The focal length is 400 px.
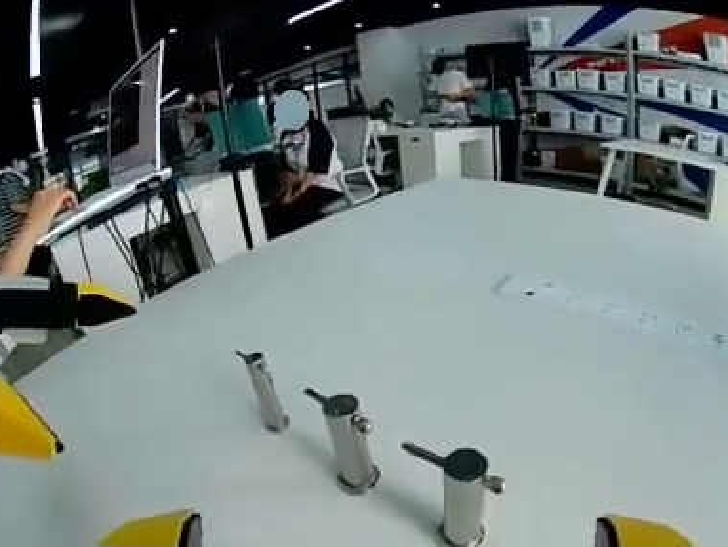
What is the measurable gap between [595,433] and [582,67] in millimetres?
5579

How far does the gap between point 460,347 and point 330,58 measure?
6455 millimetres

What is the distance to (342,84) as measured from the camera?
5.883 metres

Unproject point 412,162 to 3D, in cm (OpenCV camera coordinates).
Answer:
(43.4, -102.5, 359.9)

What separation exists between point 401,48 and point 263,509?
6570 mm

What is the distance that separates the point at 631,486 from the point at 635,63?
5476mm

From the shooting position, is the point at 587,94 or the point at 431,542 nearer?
the point at 431,542

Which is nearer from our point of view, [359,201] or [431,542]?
[431,542]

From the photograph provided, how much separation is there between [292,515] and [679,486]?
246 mm

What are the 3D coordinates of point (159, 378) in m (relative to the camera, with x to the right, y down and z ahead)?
(-0.208, 0.098, 0.360)

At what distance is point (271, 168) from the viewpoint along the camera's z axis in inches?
98.18

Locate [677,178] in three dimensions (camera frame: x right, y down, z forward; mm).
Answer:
(3291, -1199, 3284)

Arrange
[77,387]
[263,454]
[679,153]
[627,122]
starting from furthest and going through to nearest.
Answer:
[627,122] > [679,153] > [77,387] > [263,454]

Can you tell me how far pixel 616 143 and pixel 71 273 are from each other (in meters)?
3.687

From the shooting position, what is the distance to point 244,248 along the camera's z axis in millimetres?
2224

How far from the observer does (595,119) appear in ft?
13.962

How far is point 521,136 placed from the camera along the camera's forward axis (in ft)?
16.683

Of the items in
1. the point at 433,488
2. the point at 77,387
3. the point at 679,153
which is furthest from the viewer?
the point at 679,153

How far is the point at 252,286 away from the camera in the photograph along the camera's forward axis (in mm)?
541

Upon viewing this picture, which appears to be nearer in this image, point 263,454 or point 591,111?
point 263,454

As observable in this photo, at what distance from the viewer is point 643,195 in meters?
3.641

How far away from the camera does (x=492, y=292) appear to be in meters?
0.436

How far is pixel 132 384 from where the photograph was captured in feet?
1.165
